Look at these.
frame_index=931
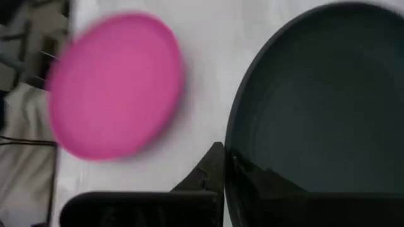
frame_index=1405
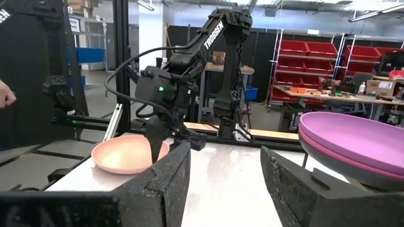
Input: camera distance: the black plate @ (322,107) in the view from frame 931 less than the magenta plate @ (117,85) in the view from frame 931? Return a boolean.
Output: True
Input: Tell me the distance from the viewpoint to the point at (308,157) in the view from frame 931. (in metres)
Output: It's about 0.131 m away.
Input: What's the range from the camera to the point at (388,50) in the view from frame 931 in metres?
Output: That's 0.142 m.
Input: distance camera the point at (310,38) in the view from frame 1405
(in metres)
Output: Looks like 3.807 m.
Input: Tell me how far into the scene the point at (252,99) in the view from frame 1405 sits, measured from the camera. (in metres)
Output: The point at (252,99) in the view from frame 1405 sits about 3.898 m away.
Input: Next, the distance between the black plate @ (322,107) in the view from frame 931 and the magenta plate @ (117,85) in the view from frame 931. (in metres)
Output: It's about 0.251 m.
